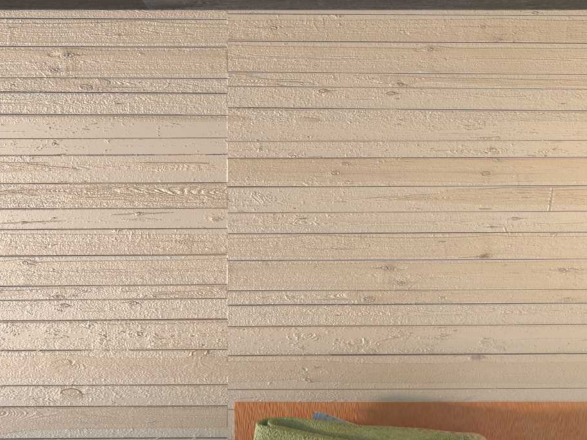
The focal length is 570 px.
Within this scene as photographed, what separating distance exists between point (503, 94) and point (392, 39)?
0.65ft

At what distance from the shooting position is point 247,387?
2.98 feet

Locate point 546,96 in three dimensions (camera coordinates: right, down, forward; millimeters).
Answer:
(406, -199, 909)

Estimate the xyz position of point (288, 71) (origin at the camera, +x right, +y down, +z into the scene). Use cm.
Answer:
(-1, -24, 91)

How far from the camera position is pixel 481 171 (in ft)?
2.98

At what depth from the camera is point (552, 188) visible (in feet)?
2.98

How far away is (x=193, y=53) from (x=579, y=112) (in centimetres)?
63

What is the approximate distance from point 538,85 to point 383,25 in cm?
27

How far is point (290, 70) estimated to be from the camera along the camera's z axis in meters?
0.91

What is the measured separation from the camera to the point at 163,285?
0.91 metres

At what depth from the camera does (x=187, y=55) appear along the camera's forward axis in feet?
3.00

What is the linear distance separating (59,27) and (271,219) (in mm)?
460

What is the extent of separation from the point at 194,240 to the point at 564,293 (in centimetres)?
60

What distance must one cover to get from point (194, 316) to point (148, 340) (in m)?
0.08

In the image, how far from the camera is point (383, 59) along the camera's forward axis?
2.99ft

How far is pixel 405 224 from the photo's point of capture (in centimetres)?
91

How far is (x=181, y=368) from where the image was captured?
91cm

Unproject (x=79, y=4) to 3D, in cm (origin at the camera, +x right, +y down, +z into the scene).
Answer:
(-33, -34, 89)
